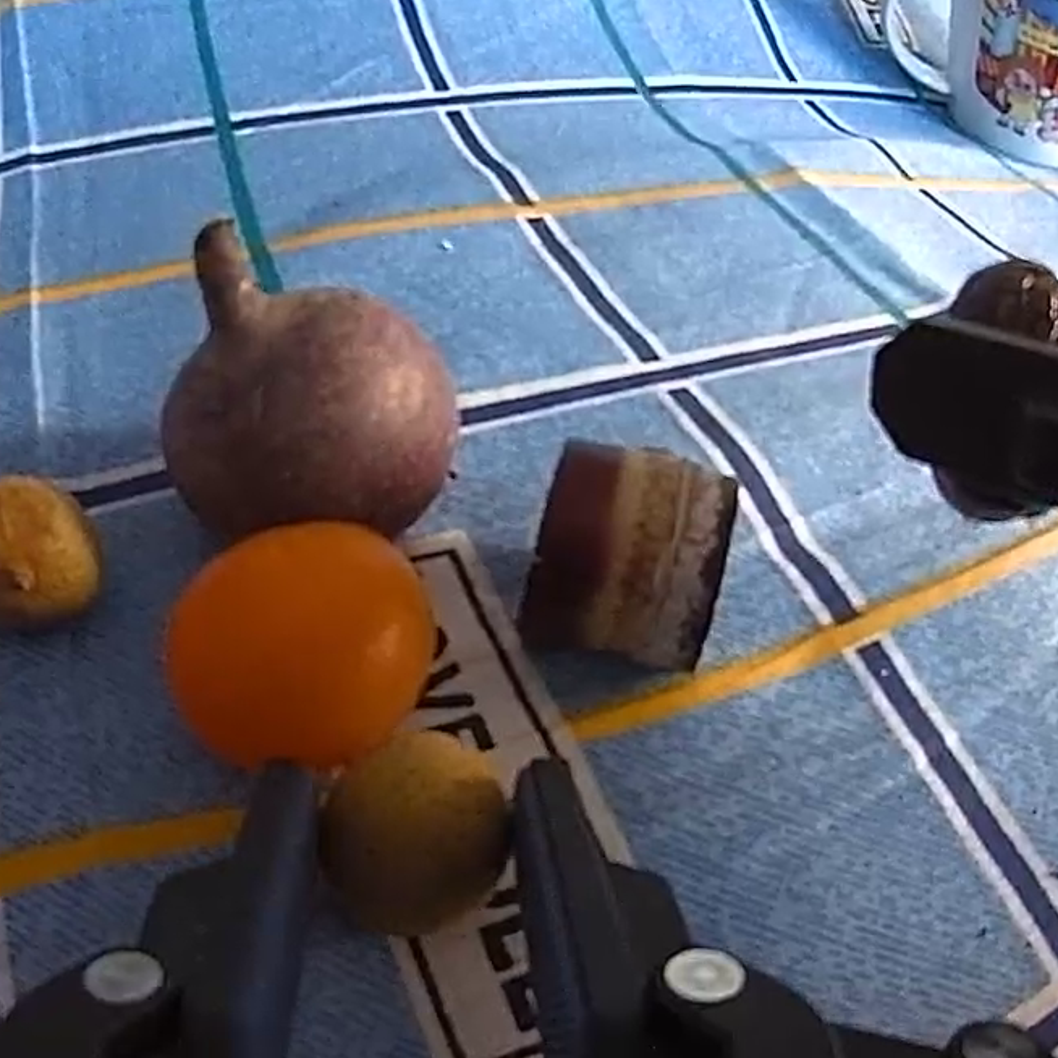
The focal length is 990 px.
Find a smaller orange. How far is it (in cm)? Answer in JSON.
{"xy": [301, 634], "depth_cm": 13.1}
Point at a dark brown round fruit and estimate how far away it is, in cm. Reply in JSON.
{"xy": [311, 408], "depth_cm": 14.7}
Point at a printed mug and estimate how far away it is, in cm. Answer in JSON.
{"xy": [1039, 21], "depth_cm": 29.7}
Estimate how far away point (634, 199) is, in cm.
27.9
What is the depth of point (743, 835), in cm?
14.2
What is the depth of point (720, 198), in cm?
28.2
